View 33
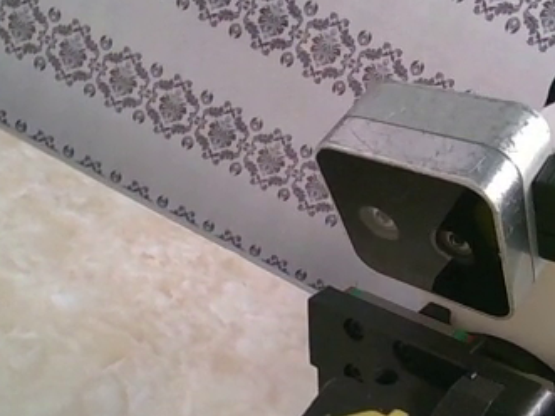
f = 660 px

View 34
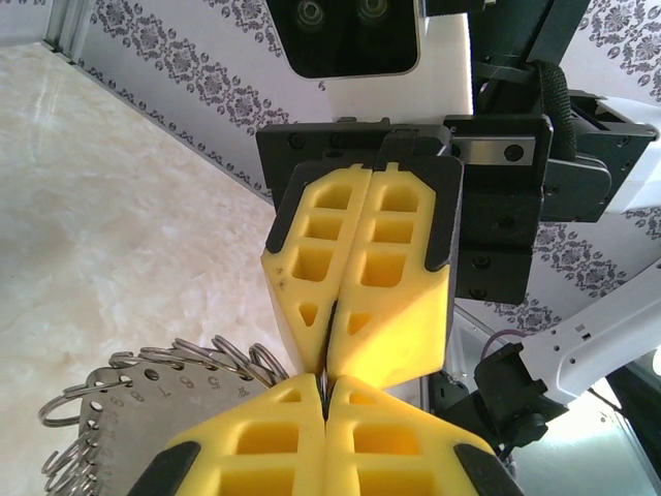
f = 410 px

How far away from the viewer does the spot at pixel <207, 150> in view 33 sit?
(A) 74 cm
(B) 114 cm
A
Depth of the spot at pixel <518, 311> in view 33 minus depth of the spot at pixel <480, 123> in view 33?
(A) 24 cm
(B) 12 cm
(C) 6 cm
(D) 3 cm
D
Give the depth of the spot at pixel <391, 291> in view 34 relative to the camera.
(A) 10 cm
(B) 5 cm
A
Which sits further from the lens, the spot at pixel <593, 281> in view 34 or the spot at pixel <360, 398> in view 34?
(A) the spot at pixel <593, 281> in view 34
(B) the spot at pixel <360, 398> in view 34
A
